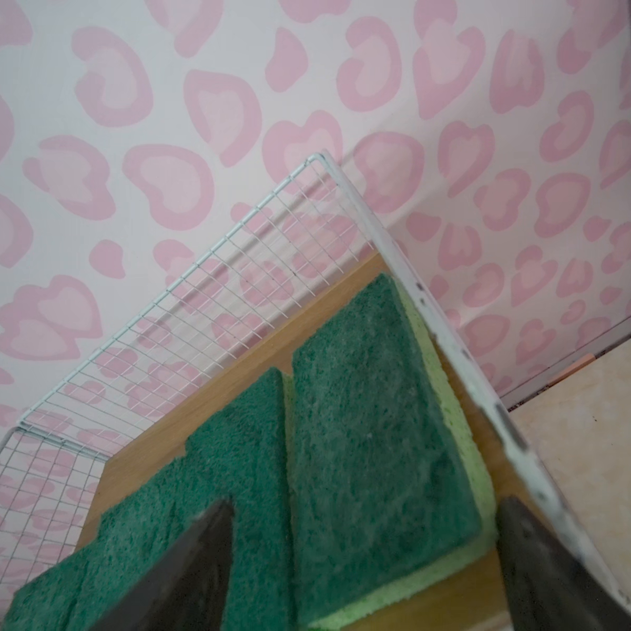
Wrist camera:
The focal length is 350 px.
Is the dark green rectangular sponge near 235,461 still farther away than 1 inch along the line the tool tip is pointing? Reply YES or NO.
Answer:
YES
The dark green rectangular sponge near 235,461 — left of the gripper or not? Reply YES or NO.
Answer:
YES
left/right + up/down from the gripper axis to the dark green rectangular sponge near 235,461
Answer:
left by 6.0 cm; down by 4.6 cm
